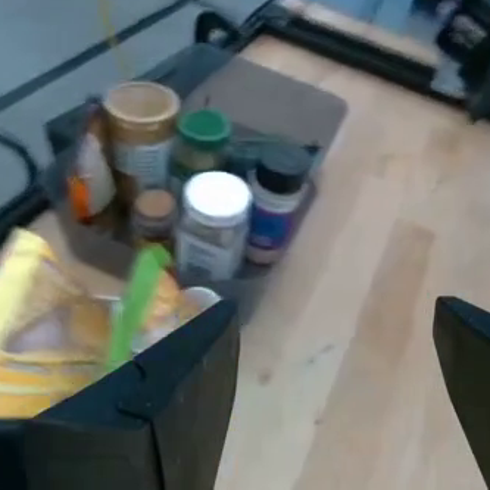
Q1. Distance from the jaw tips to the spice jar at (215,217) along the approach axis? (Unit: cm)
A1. The spice jar at (215,217): 21.3 cm.

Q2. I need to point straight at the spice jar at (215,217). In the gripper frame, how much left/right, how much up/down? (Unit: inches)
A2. It's 2.4 in left and 1.9 in down.

